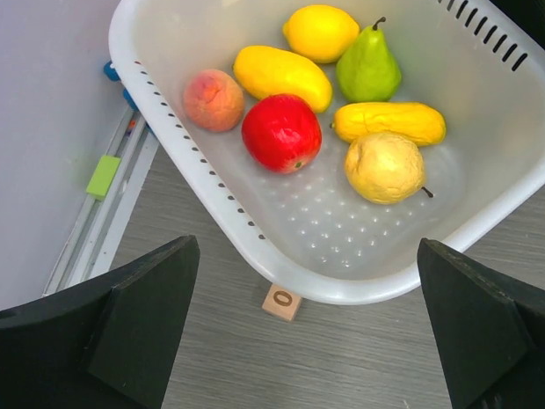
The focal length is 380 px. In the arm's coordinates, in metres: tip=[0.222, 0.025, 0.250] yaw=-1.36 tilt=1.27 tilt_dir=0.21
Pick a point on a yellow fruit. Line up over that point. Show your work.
Yellow fruit: pixel (273, 72)
Spot straight below the gripper: (305, 287)
Offset right in the image ≈ -0.036 m
Offset up in the image ≈ 0.243 m
Image right, in the arm's axes = (cos(yaw), sin(yaw)) = (cos(-1.36), sin(-1.36)) = (0.209, -0.978)
Image up, in the arm's axes = (-sin(yaw), cos(yaw)) = (0.978, 0.209)
Move = offset right * image right + offset up * image up = -0.036 * (0.209, -0.978) + 0.243 * (0.978, 0.209) = (0.230, 0.086) m
Target = tip + move = (0.222, 0.025) + (0.230, 0.086) = (0.452, 0.111) m
Length of the move = sqrt(0.230^2 + 0.086^2) = 0.246 m
Lined up before the move (within 0.02 m)? 0.246 >= 0.02, so no
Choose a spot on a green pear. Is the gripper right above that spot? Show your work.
Green pear: pixel (369, 74)
Spot straight below the gripper: (305, 287)
Offset right in the image ≈ 0.066 m
Offset up in the image ≈ 0.236 m
Image right, in the arm's axes = (cos(yaw), sin(yaw)) = (cos(-1.36), sin(-1.36)) = (0.209, -0.978)
Image up, in the arm's axes = (-sin(yaw), cos(yaw)) = (0.978, 0.209)
Move = offset right * image right + offset up * image up = 0.066 * (0.209, -0.978) + 0.236 * (0.978, 0.209) = (0.245, -0.015) m
Target = tip + move = (0.222, 0.025) + (0.245, -0.015) = (0.467, 0.010) m
Length of the move = sqrt(0.245^2 + (-0.015)^2) = 0.245 m
Lined up (within 0.02 m)? 0.245 >= 0.02, so no
